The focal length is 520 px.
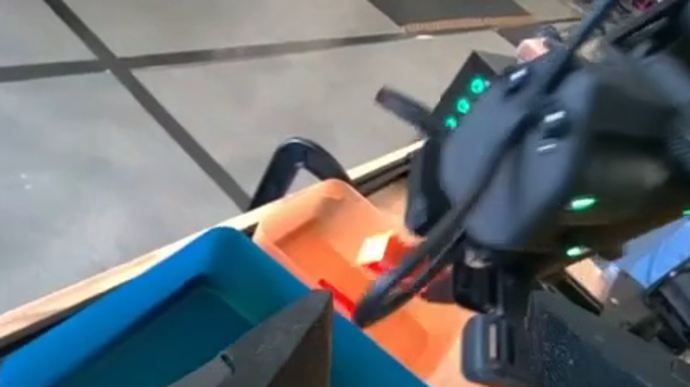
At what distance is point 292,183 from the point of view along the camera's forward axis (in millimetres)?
634

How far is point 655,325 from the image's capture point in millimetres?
576

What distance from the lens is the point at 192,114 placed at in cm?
216.7

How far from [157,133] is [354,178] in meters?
1.549

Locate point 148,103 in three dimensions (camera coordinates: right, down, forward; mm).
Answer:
(-754, -345, 2100)

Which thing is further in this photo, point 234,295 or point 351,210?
point 351,210

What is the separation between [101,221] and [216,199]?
395 mm

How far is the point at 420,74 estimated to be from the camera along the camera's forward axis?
11.256 ft

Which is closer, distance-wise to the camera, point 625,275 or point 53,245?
point 625,275

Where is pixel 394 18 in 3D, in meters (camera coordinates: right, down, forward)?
(0.376, -1.293, 3.909)

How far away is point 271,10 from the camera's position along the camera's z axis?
3.180 m

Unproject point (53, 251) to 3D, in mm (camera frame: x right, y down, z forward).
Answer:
(-781, 160, 1456)

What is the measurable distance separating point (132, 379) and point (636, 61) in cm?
35.6

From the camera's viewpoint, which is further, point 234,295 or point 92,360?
point 234,295

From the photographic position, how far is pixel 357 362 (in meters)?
0.408

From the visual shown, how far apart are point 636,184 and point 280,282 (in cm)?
27.7

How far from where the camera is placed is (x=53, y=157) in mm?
1703

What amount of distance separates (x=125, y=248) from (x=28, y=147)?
0.471 meters

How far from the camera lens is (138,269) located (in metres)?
0.416

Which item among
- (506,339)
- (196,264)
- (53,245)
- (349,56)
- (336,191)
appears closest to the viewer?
(506,339)

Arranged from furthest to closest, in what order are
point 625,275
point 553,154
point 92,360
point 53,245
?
point 53,245 → point 625,275 → point 92,360 → point 553,154

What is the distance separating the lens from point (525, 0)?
215.02 inches

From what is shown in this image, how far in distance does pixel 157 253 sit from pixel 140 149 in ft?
5.162
